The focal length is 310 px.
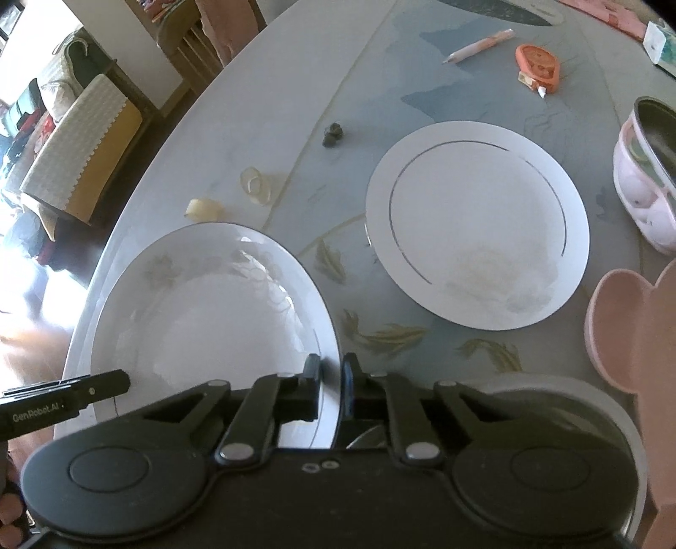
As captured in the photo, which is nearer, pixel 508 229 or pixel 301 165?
pixel 508 229

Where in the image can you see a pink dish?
(621, 325)

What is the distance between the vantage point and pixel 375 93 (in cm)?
25.3

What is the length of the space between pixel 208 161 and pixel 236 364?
203 millimetres

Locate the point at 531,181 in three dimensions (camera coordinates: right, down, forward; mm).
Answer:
(147, -77, 189)

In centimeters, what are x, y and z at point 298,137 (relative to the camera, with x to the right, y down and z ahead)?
(-2.9, -13.1, 25.5)

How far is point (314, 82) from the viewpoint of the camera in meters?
0.28

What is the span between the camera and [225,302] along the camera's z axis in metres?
0.19

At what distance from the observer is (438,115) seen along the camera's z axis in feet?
0.75

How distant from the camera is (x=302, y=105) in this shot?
268 mm

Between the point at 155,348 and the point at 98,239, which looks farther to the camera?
the point at 98,239

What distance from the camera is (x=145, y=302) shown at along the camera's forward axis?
196 millimetres

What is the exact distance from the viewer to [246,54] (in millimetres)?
335

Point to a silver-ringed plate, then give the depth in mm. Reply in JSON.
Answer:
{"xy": [478, 224], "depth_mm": 194}

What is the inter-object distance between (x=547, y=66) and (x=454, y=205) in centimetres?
22.0

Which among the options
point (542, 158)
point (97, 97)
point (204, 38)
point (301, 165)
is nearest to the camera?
point (542, 158)

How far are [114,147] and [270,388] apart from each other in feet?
6.02

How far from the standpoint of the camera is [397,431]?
0.207 feet

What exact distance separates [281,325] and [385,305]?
0.07m

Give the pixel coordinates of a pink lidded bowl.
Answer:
(642,186)
